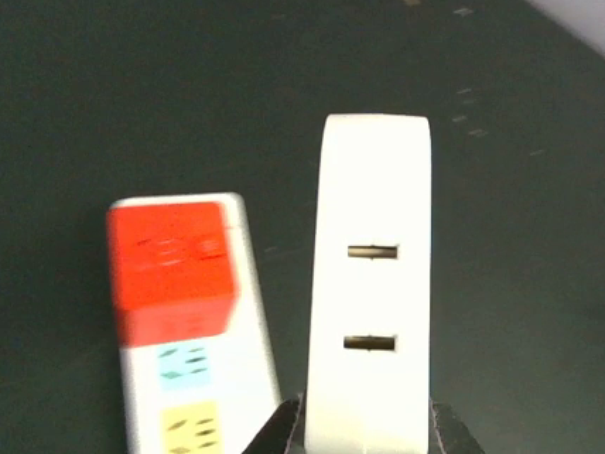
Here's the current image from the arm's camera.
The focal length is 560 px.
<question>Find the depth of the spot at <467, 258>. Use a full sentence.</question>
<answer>Looking through the camera, the spot at <467, 258> is about 0.448 metres away.</answer>
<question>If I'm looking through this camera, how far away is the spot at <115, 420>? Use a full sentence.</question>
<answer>The distance between the lens and the spot at <115, 420> is 0.333 metres.</answer>
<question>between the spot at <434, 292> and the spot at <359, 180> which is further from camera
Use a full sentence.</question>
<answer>In this photo, of the spot at <434, 292> and the spot at <359, 180>, the more distant one is the spot at <434, 292>.</answer>
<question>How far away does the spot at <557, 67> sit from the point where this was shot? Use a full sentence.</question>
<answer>In camera coordinates, the spot at <557, 67> has a depth of 0.608 metres.</answer>
